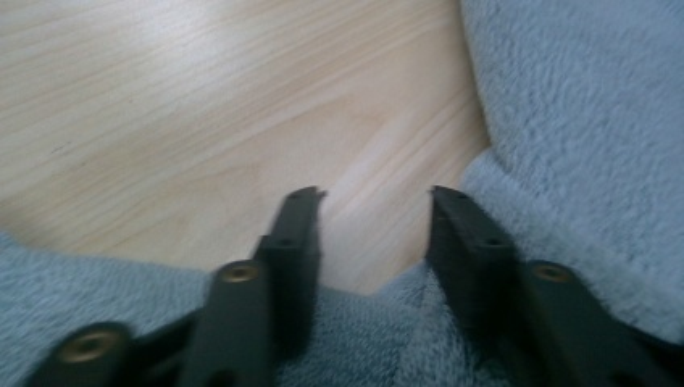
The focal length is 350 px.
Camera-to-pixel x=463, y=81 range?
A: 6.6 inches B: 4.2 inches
A

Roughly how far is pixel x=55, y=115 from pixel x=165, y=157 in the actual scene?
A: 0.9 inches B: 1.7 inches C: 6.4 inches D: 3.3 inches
B

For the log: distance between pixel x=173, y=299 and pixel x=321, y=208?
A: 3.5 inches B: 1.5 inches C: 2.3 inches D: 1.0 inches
C

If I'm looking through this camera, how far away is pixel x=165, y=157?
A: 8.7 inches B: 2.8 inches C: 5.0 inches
C

